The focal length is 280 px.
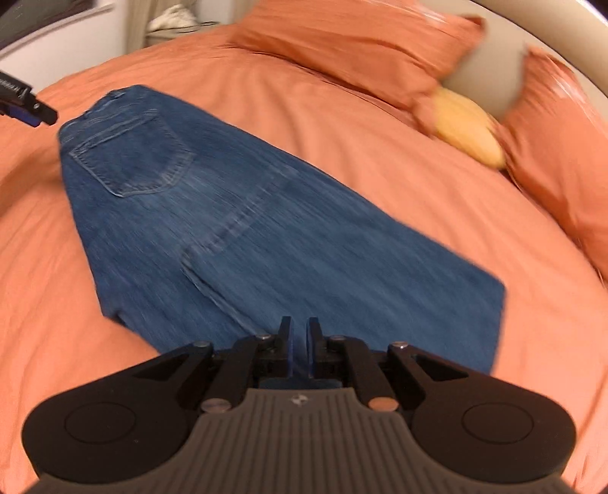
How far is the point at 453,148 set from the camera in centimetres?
51.7

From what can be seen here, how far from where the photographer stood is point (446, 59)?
1.594 ft

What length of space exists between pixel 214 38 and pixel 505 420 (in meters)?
1.054

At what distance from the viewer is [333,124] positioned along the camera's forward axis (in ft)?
1.464

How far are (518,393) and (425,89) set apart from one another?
655 millimetres

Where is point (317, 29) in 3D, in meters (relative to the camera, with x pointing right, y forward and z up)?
(0.027, 0.514, 0.564)

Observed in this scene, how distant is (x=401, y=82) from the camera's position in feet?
1.634

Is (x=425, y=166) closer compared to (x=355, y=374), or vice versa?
(x=355, y=374)

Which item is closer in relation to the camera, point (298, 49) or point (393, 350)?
point (393, 350)

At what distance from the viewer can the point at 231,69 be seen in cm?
53.2

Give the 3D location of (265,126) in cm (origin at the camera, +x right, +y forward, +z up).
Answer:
(-6.5, 40.7, 21.4)

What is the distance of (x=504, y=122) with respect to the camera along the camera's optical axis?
1.744 feet

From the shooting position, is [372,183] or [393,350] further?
[372,183]

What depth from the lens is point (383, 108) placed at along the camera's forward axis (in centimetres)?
53.2

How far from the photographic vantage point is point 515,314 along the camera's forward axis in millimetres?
297

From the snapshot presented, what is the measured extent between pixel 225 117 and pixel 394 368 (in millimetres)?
452

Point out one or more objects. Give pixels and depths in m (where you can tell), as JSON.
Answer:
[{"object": "folded blue denim pants", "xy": [266, 236]}, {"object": "orange-sheeted bed", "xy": [361, 125], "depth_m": 0.467}]

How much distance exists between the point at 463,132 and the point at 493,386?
0.635 m
